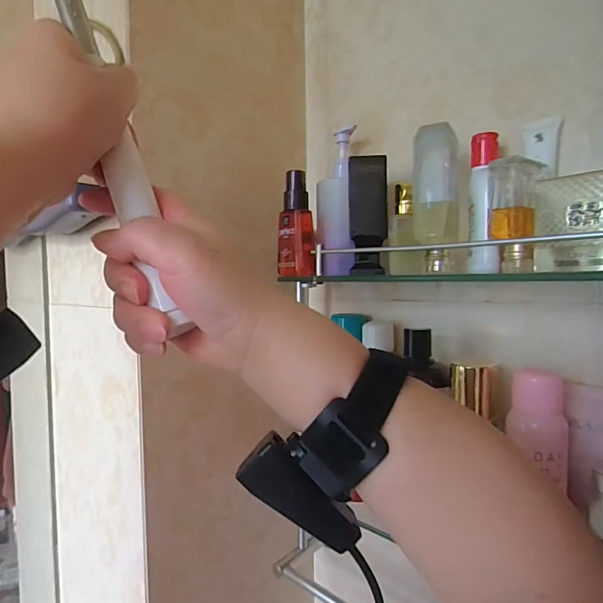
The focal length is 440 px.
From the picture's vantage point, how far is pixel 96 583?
20.59 inches

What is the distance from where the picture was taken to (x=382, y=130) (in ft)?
1.69

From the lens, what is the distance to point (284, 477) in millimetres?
240

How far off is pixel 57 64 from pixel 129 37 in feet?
0.82

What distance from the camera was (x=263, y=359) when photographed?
8.54 inches

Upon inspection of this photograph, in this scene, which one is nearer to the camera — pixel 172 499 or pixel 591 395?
pixel 591 395

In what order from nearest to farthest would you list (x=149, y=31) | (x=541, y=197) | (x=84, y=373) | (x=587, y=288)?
(x=541, y=197), (x=587, y=288), (x=149, y=31), (x=84, y=373)

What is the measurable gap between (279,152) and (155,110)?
17.4 cm

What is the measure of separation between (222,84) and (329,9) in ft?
0.63

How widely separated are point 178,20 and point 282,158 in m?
0.19

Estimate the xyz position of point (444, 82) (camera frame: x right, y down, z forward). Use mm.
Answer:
(151, -233, 461)

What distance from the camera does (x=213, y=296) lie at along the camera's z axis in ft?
0.70

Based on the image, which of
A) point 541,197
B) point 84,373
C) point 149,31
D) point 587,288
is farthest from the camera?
point 84,373

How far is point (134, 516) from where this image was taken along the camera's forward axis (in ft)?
1.47

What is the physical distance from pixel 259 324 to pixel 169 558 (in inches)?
14.91

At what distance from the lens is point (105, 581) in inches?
19.88

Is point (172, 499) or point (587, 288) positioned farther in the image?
point (172, 499)

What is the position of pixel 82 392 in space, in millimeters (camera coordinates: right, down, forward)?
(-263, 109, 523)

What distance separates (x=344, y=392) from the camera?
0.21 m

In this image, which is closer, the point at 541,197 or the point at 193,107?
the point at 541,197

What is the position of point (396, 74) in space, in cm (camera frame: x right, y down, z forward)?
(11.0, -26.3, 50.4)

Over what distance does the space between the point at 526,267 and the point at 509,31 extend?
0.24 metres

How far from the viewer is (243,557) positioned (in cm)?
54.0
